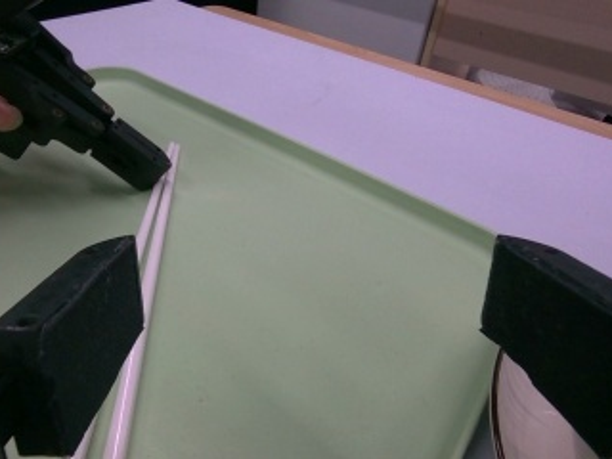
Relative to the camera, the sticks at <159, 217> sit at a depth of 23.4 centimetres.
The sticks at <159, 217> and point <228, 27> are 38.7 centimetres apart.
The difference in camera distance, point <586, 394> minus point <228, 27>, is -45.2 centimetres.
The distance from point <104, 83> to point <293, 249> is 26.5 centimetres.
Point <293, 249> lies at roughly 22.4 centimetres from the camera.
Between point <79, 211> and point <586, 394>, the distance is 24.1 centimetres.
